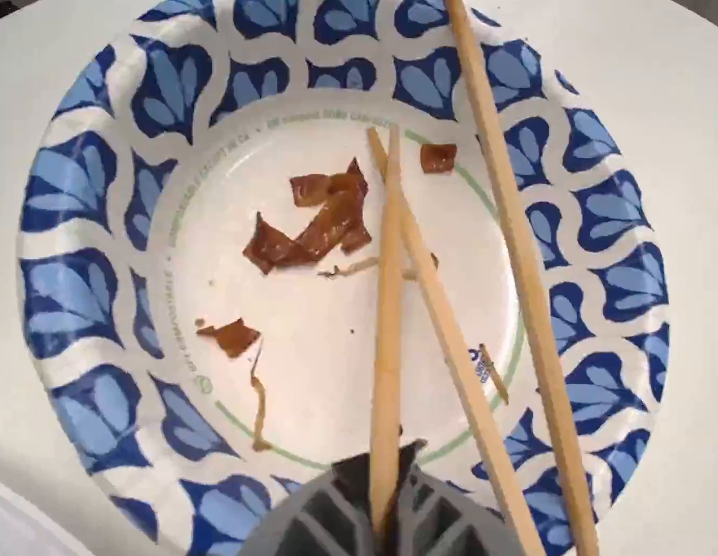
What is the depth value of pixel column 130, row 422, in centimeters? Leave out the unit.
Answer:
10.4
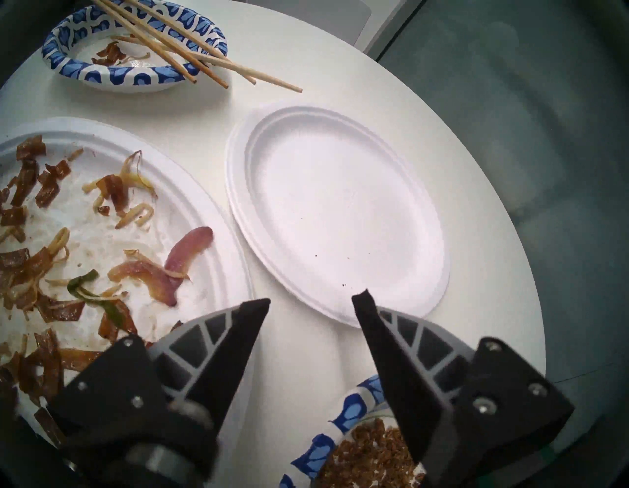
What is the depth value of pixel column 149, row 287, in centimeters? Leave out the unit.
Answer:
13.0
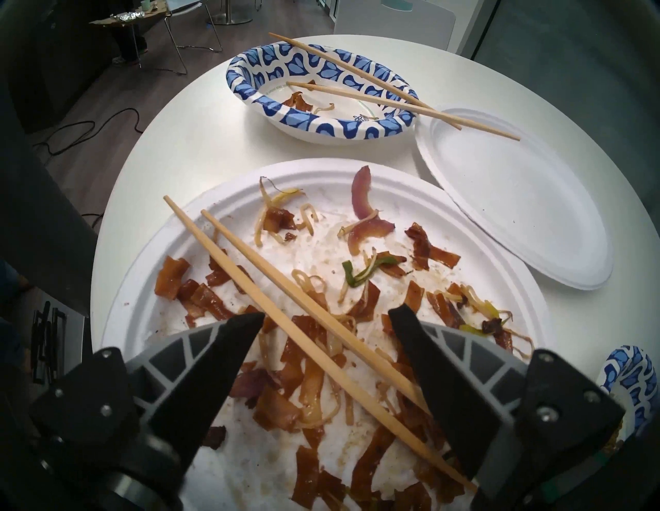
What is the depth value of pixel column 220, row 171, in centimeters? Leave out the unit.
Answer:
19.4
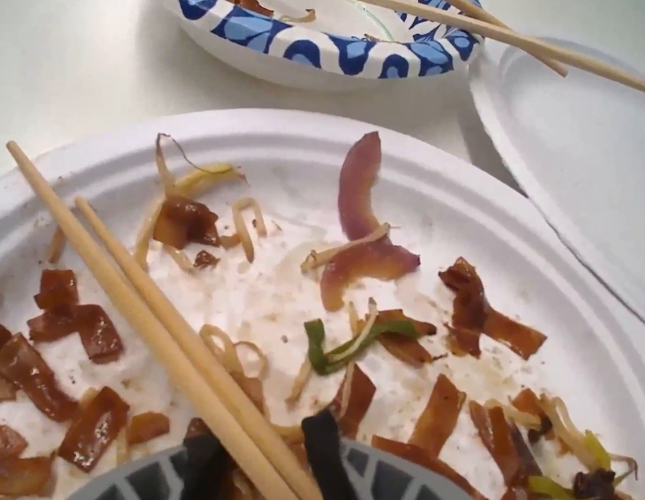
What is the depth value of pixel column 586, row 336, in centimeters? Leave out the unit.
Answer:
16.0
